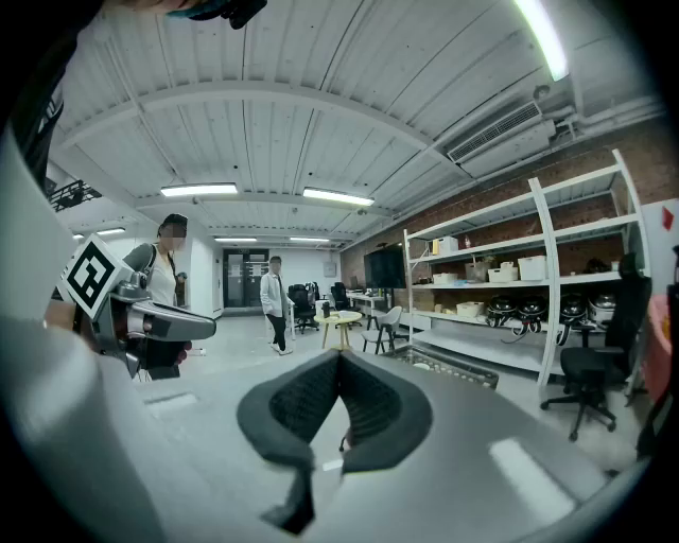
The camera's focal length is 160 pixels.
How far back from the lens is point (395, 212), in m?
It's 3.775m away.
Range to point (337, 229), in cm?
It's roughly 509.4cm from the lens.
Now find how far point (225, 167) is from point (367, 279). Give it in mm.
roughly 3228mm
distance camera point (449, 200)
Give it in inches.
Depth: 94.6in.
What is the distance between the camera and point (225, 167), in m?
It's about 1.833m away.
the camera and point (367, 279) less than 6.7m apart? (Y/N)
Y
